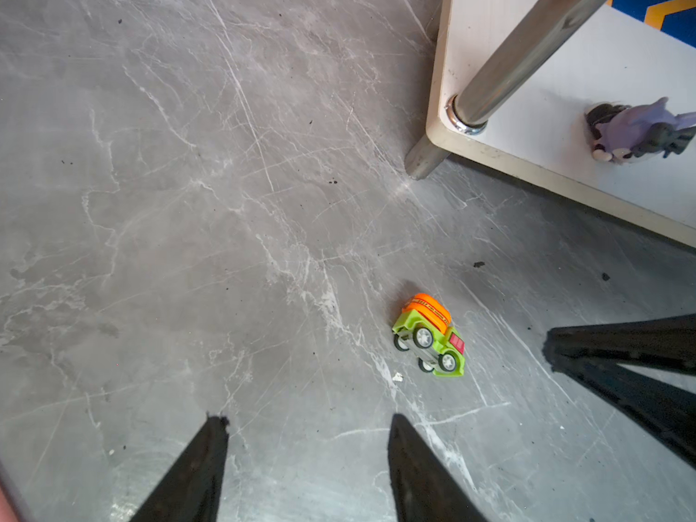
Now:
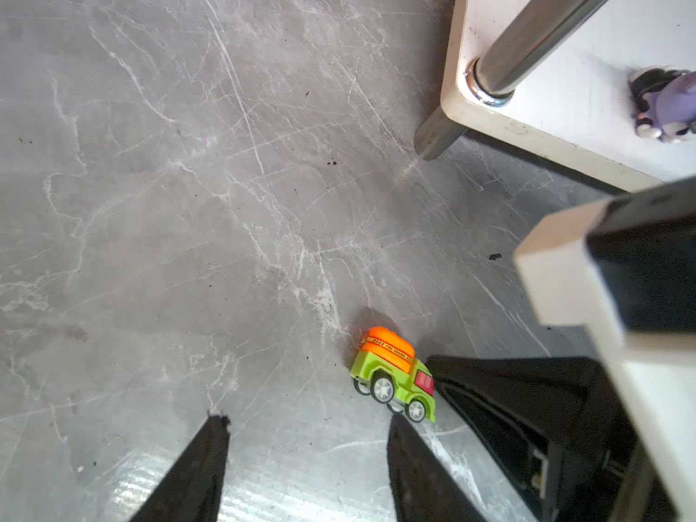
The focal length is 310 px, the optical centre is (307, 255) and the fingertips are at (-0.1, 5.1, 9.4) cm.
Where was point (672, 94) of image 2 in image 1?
[618, 125]
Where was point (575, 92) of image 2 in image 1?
[539, 123]
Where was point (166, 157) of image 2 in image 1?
[188, 177]
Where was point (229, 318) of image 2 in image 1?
[244, 317]
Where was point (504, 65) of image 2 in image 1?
[478, 99]
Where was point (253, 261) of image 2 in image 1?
[265, 268]
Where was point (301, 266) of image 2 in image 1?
[307, 271]
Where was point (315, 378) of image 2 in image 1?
[320, 371]
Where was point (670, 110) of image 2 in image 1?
[618, 138]
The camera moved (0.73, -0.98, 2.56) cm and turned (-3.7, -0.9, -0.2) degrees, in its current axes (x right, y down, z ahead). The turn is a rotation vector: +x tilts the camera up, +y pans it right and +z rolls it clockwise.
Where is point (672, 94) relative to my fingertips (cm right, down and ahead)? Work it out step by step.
Match in image 1: (618, 125)
Lens distortion: small
With the camera's turn undone = (618, 125) rotated by (3.7, 0.9, 0.2) degrees = (638, 100)
Parallax in x = 638 - 672 = -34 px
Pixels from centre = 638 - 307 = 331 px
Depth = (focal length * move right - pixels from centre * move ahead) / parallax = (310 * 0.73 - 331 * 2.56) / (-34) = (226.3 - 847.36) / (-34) = -621.06 / (-34) = 18.3 cm
Right of the camera ≈ 21.6 cm
Down from the camera ≈ -8.9 cm
Offset = (right, down, depth) - fingertips = (21.6, -8.9, 18.3) - (-0.1, 5.1, 9.4) = (21.7, -14.0, 8.9) cm
If I closed now, would that point be between the fingertips? no
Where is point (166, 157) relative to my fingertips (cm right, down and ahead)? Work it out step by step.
Match in image 1: (188, 177)
Lens distortion: small
With the camera's turn undone = (188, 177) rotated by (3.7, 0.9, 0.2) degrees = (192, 155)
Parallax in x = 192 - 166 = 26 px
Pixels from centre = 192 - 307 = -115 px
Depth = (focal length * move right - pixels from centre * move ahead) / parallax = (310 * 0.73 - (-115) * 2.56) / 26 = (226.3 - (-294.4)) / 26 = 520.7 / 26 = 20.0 cm
Right of the camera ≈ -9.1 cm
Down from the camera ≈ -5.9 cm
Offset = (right, down, depth) - fingertips = (-9.1, -5.9, 20.0) - (-0.1, 5.1, 9.4) = (-9.0, -11.0, 10.6) cm
If I closed now, would that point be between the fingertips? no
